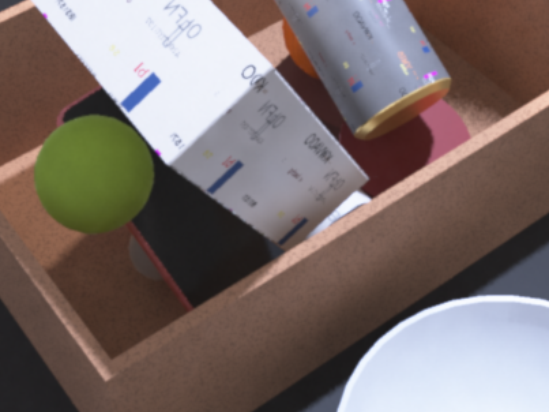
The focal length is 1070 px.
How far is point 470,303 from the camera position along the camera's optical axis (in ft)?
1.936

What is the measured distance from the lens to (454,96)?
0.768m

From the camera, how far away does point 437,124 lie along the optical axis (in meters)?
0.683

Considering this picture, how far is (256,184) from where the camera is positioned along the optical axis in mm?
504

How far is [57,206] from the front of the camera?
571mm

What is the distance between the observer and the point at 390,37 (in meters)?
0.619

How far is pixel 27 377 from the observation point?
632 mm

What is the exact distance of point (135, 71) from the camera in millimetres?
462

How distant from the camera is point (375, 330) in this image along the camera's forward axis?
651 millimetres

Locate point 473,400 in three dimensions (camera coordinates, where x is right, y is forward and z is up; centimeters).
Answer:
(11.1, 60.8, -10.9)

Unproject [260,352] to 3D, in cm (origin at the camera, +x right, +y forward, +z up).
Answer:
(-0.7, 57.6, -7.8)

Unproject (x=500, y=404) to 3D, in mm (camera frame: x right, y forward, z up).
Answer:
(126, 609, -111)
